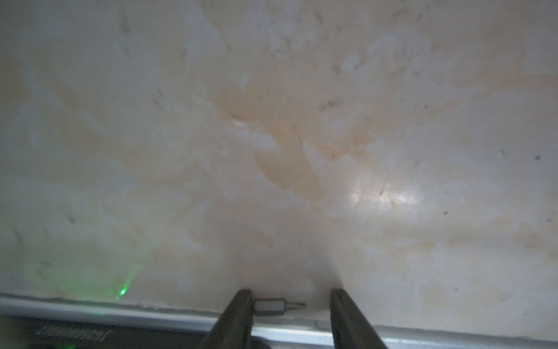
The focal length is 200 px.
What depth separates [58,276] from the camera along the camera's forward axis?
86 mm

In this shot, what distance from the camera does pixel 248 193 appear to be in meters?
0.071

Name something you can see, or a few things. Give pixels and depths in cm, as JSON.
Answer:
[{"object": "metal rail", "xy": [90, 308], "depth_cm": 9.2}]

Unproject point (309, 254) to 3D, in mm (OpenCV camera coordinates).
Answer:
(11, 28, 79)

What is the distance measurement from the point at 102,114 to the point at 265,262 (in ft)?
0.245

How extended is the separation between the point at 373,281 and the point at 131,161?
0.103 m

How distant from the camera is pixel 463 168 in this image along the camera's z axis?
0.067 metres

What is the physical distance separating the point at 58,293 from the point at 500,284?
0.649 ft

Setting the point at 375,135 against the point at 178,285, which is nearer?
the point at 375,135

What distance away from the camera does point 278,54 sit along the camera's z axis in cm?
5.6

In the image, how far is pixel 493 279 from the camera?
0.083 m

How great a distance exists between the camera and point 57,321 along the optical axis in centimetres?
9.3

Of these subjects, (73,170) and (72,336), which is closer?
(73,170)

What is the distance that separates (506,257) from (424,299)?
0.036 meters

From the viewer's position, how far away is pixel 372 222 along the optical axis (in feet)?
0.242

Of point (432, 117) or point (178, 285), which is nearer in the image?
point (432, 117)

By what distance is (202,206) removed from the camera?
0.239ft

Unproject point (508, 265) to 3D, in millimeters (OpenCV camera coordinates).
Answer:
(94, 33, 81)
